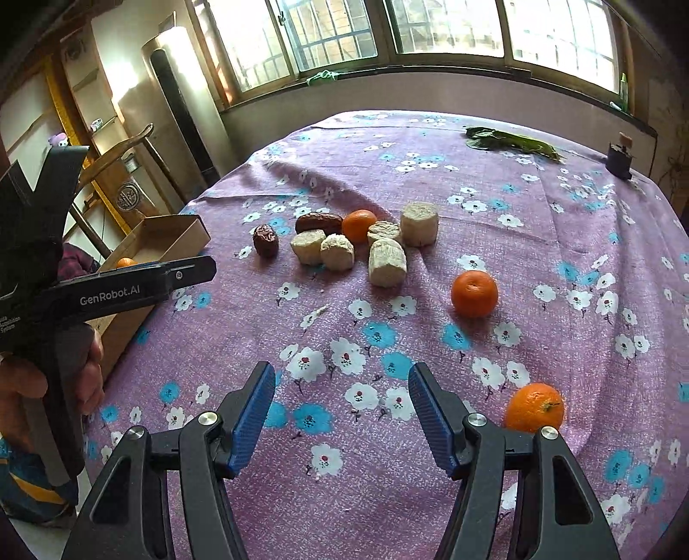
Query: Which one is more in the foreground, pixel x=278, y=83 or pixel x=139, y=289? Tell me briefly.
Result: Pixel x=139, y=289 is closest.
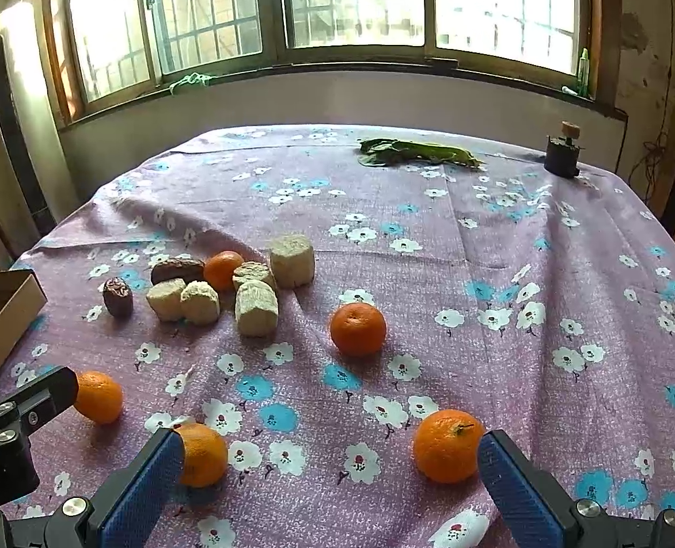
Query: Which one is more in the foreground, pixel x=281, y=334 or pixel x=155, y=143? Tell me briefly.
Result: Pixel x=281, y=334 is closest.
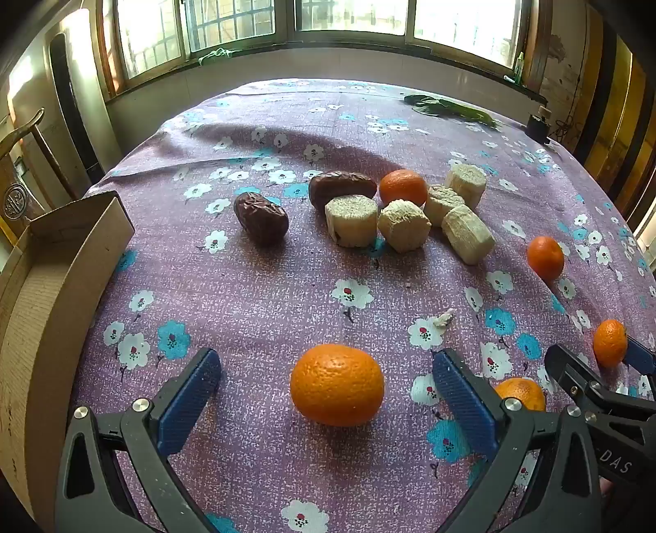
Query: Which one is more in the foreground, pixel x=255, y=316 or pixel x=319, y=458? Tell me briefly.
Result: Pixel x=319, y=458 is closest.
